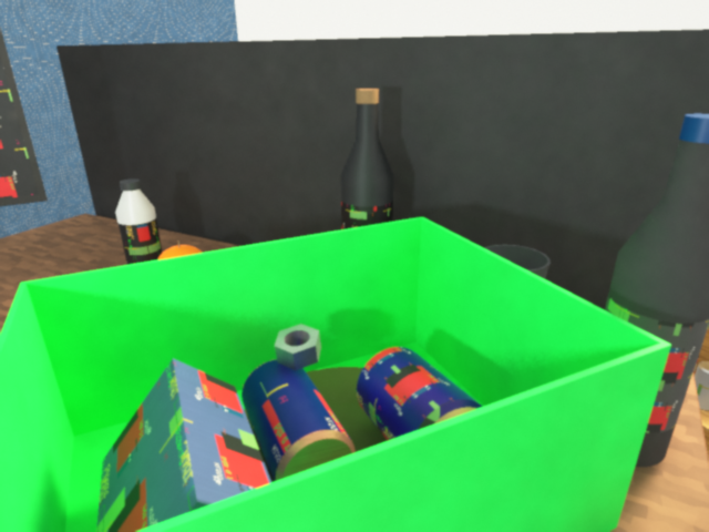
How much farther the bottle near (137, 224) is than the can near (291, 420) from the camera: 40.4 cm.
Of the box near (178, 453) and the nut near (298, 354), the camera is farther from the nut.
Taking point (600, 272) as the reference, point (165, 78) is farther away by 25.1 cm.
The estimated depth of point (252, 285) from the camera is 49.9 cm.
